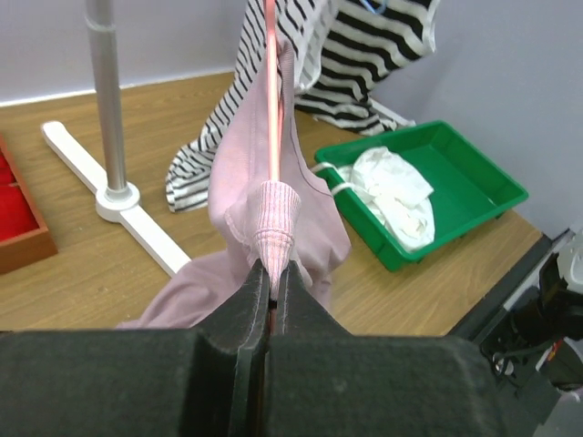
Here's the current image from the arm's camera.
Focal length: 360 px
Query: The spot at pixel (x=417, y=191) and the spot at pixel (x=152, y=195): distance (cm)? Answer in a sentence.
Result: My estimate is 46.0 cm.
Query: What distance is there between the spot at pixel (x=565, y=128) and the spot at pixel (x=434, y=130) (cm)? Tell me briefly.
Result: About 23.9 cm.
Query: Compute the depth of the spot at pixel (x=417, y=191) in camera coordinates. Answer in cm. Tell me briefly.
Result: Roughly 65.8 cm.
